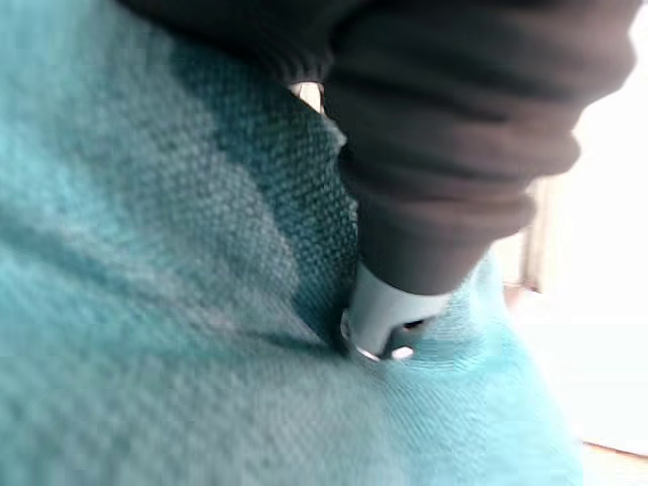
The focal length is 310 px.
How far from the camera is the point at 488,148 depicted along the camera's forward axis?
6.1cm

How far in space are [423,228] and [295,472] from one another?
9.2 centimetres

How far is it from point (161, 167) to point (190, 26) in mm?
33

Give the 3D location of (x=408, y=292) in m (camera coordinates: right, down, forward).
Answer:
(0.021, 0.011, 0.084)

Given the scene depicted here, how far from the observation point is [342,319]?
10.3cm

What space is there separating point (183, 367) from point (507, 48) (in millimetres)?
85

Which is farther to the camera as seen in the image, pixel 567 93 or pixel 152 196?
pixel 152 196

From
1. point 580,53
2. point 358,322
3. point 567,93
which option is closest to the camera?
point 567,93

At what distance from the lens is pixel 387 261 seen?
0.079 meters

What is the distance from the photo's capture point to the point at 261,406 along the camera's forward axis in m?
0.077

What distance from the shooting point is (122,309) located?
0.064 m

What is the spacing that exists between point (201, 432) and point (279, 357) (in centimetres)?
2.9

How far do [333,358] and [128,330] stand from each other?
0.060m

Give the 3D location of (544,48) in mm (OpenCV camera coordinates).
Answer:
(33, -32, 48)

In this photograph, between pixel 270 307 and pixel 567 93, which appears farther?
pixel 270 307

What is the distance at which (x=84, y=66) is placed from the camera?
2.55 inches

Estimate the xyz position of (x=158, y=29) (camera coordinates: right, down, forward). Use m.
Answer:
(-0.039, -0.050, 0.070)

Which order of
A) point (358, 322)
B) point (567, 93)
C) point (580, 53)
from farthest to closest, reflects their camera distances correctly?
1. point (358, 322)
2. point (580, 53)
3. point (567, 93)

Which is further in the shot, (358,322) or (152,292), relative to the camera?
(358,322)

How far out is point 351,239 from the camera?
3.87 inches

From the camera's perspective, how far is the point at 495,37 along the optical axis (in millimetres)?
47

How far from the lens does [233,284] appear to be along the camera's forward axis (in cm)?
8.4

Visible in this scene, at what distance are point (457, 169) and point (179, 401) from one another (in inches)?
2.87
